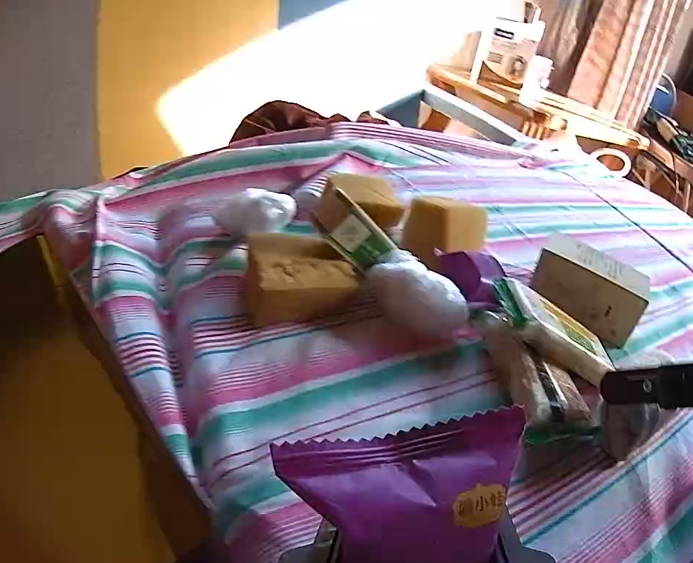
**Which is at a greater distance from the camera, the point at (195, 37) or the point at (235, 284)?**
the point at (195, 37)

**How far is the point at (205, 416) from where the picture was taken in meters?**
roughly 0.225 meters

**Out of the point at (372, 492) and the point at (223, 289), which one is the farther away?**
the point at (223, 289)

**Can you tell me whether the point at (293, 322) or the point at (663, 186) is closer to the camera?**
the point at (293, 322)

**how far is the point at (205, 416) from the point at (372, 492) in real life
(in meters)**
roughly 0.167 meters

